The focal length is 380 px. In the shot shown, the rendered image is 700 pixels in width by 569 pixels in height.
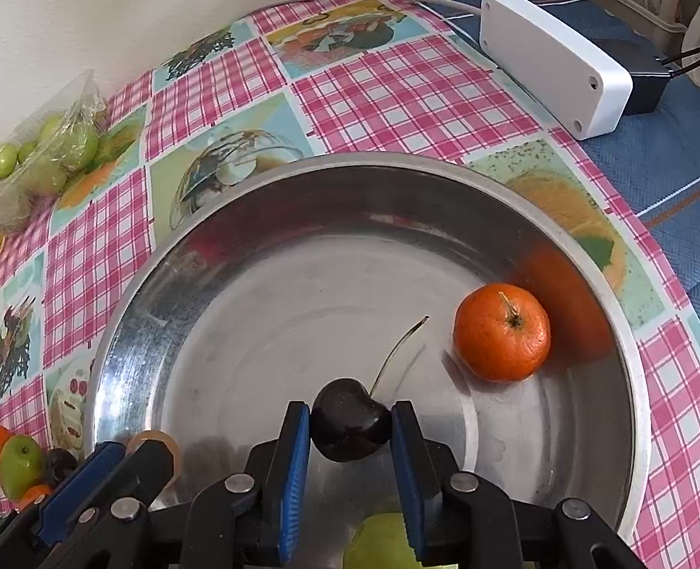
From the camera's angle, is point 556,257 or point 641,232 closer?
point 556,257

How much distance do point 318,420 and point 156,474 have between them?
67mm

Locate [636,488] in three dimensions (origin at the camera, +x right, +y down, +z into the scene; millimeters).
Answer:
(96, 65, 83)

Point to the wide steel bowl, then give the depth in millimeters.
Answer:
(482, 184), 142 millimeters

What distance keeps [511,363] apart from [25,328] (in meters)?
0.350

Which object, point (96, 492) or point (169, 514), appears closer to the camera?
point (169, 514)

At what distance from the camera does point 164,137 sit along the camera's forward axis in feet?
0.856

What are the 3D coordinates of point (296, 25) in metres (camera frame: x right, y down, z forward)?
(-0.051, -0.256, 0.301)

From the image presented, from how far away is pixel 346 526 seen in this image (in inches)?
5.16

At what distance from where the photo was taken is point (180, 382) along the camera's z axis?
0.173 meters

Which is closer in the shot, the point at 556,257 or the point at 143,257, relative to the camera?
the point at 556,257

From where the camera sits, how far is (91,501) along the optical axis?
8.5 centimetres

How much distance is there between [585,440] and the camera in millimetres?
112

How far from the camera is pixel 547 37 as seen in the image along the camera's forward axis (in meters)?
0.160

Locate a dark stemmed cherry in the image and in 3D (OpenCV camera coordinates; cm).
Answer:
(351,420), at (0.0, 4.2, 11.2)

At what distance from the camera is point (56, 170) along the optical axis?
266 mm

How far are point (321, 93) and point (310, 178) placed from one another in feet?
0.366

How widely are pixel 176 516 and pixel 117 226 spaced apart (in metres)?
0.238

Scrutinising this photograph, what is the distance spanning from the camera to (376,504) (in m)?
0.133
